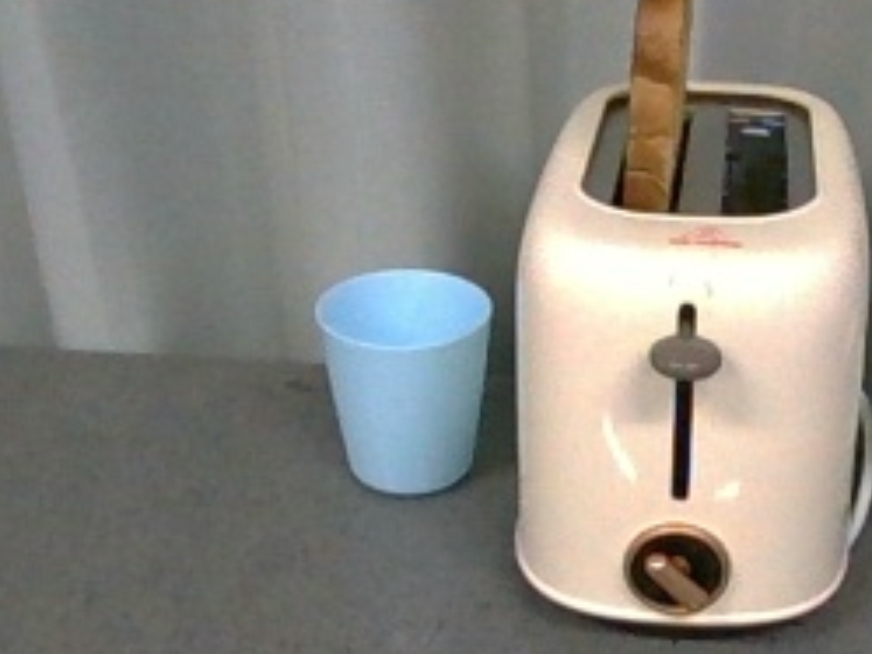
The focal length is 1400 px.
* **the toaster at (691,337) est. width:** 124 millimetres
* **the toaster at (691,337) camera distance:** 471 millimetres
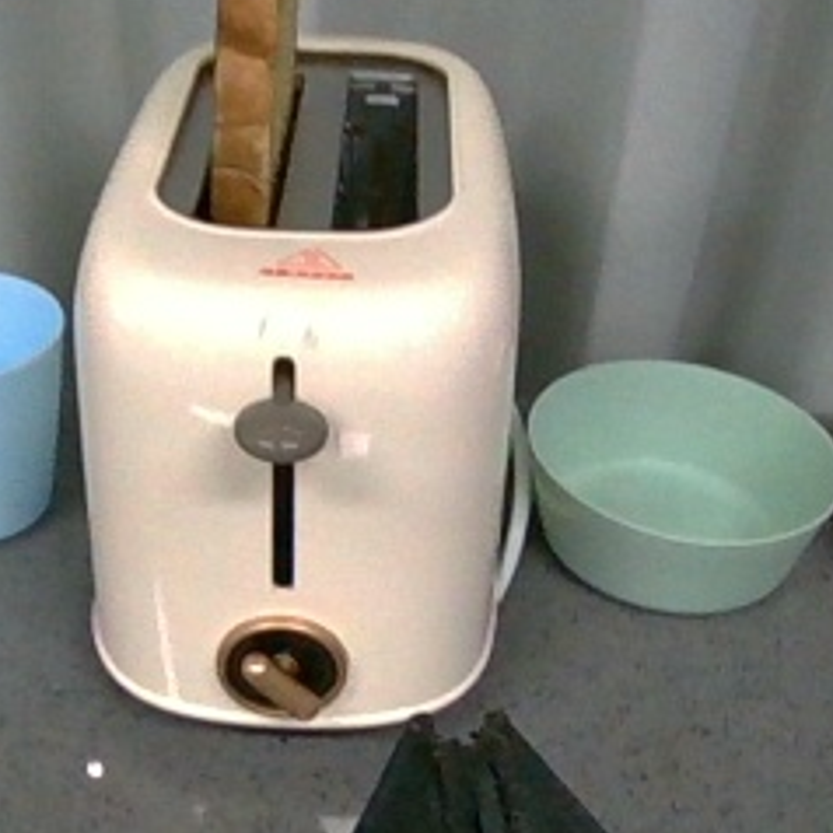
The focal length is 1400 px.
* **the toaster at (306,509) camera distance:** 390 millimetres
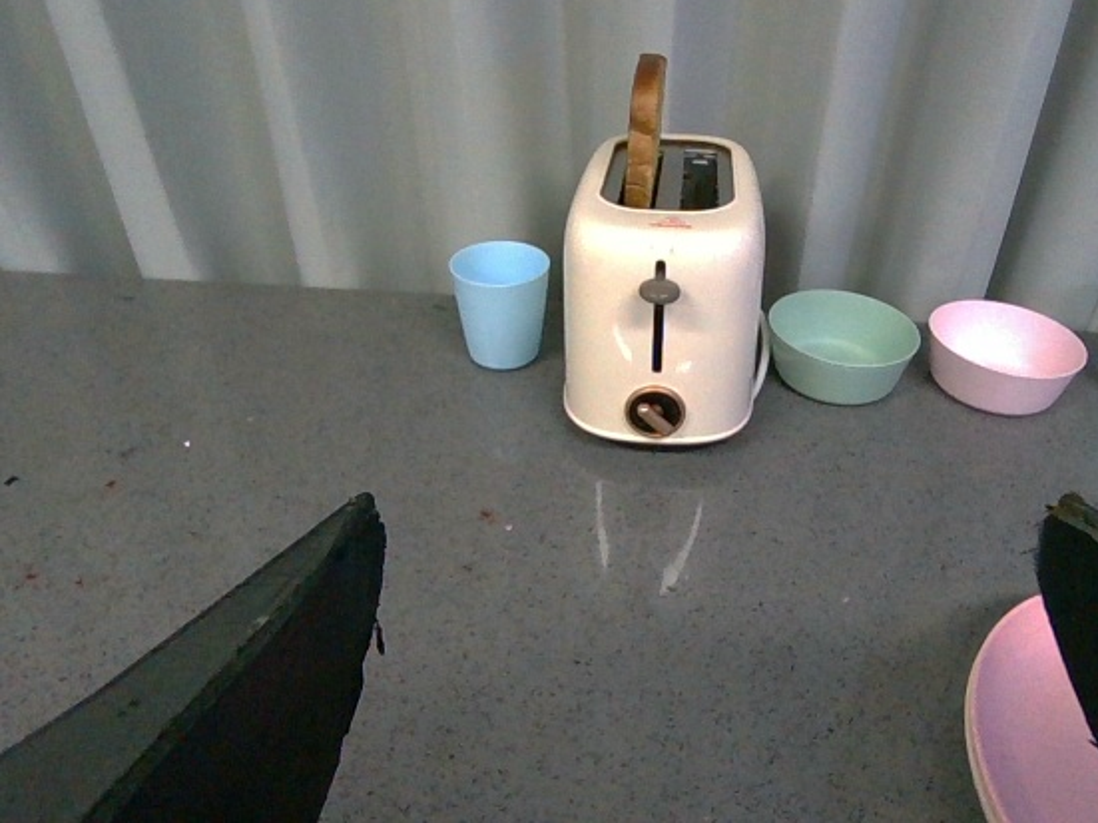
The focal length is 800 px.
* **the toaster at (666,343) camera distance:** 497 millimetres
